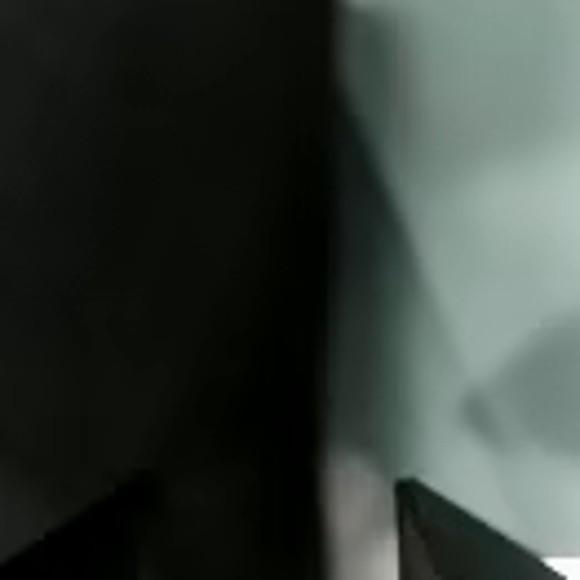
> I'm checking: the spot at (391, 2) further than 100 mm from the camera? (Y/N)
Y
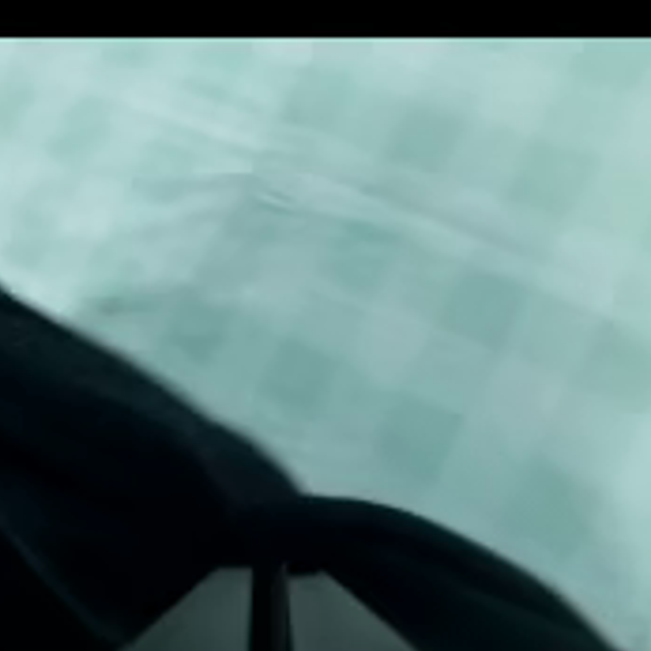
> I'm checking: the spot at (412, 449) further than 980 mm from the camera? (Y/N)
N
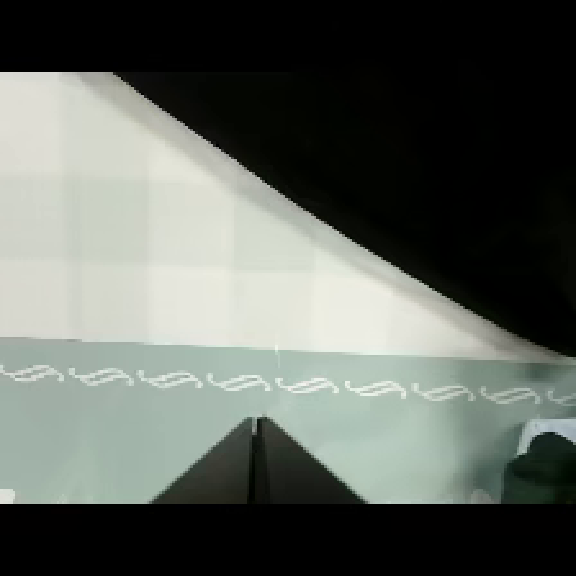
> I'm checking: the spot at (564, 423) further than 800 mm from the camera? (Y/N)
N
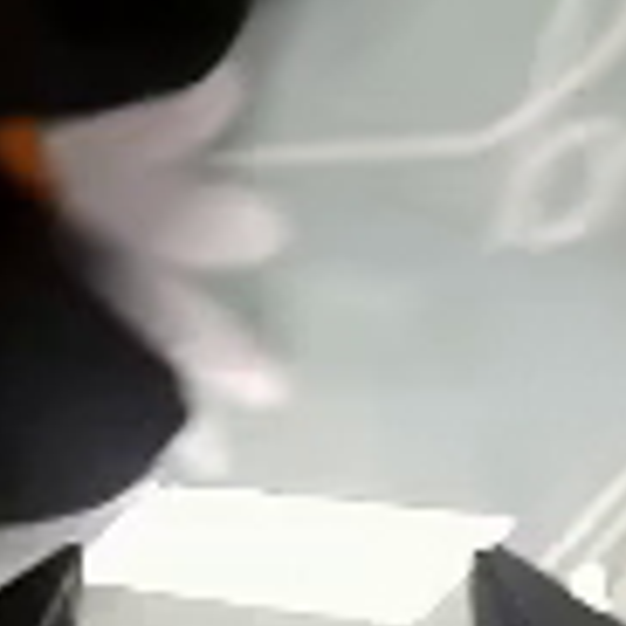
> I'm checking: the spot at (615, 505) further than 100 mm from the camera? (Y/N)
Y
